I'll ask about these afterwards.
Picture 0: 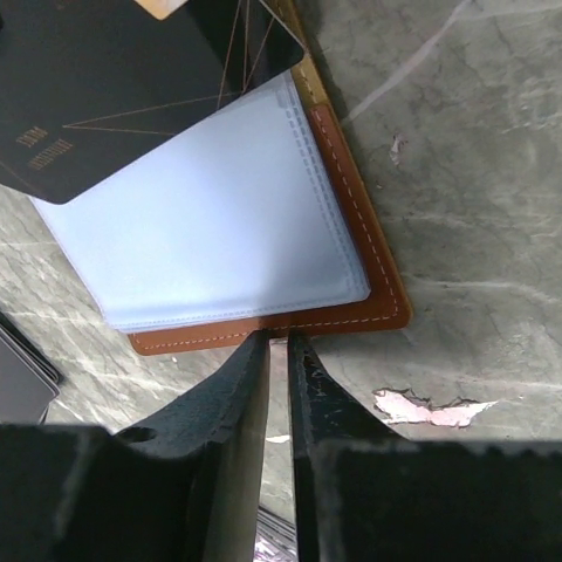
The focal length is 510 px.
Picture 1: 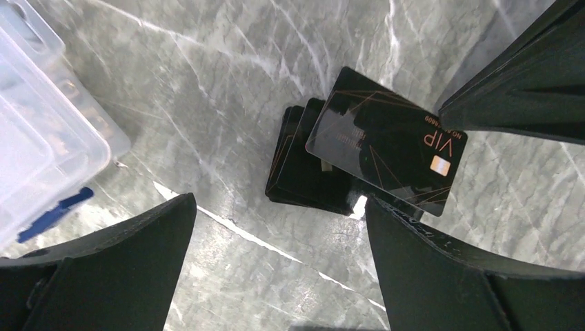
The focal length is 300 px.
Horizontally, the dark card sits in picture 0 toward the left.
